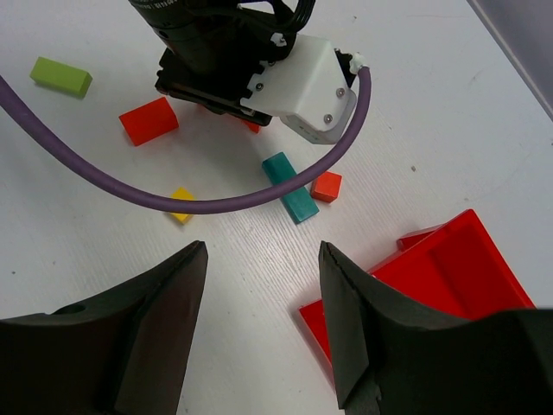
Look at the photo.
Input: Which side should the lime bar at pixel <50, 73> be moved toward, right or left in this photo, to come in line with the gripper?
Output: right
Input: With a reach of 40 cm from the fingertips, would the gripper be unable to touch the red block at pixel <152, 120> without moving the arm?
Output: no
Input: From the gripper, is the teal bar at pixel <298, 202> toward the right or left edge of the image?
Output: right
Input: Toward the teal bar at pixel <298, 202> in the image: is the red block at pixel <152, 120> moved up or down?
Output: down
Input: Is 10 cm of forward travel too little to carry the fingertips to the point where they line up with the lime bar at pixel <50, 73>?
Output: yes
